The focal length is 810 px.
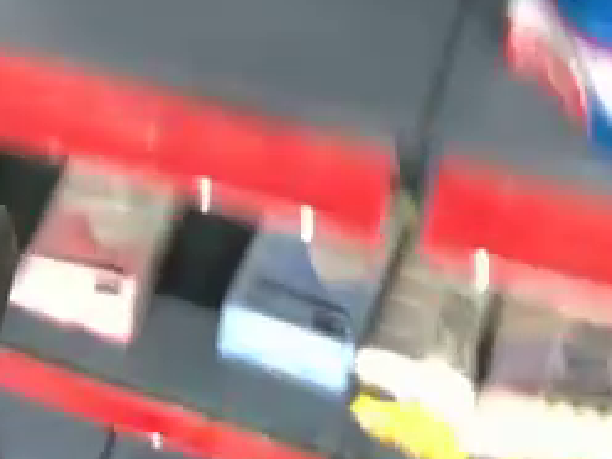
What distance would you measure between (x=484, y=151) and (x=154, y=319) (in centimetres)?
46.7

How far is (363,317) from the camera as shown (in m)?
0.688

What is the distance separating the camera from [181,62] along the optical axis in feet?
1.108

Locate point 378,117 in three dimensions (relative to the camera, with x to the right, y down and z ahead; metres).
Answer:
(0.027, -0.043, 0.324)

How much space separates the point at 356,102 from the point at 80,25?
123mm

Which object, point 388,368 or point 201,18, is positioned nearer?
point 201,18

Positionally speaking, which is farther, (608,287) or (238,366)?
(238,366)

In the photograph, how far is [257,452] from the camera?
68.1 centimetres

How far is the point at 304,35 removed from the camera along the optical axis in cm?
34.9

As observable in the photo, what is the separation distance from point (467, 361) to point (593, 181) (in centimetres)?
39.0

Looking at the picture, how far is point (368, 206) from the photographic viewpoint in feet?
1.073

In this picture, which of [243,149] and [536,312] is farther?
[536,312]

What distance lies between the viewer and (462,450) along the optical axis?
0.661m

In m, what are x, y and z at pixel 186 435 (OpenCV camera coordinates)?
(-0.105, 0.177, 0.694)

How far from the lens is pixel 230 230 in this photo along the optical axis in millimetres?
769

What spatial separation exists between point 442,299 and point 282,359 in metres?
0.144

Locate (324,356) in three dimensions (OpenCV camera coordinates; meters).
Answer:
(0.012, 0.104, 0.673)

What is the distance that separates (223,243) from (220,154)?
1.432 ft

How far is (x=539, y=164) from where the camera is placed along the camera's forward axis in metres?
0.311

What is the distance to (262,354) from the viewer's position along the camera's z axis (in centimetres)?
69.0

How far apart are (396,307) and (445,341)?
0.050m
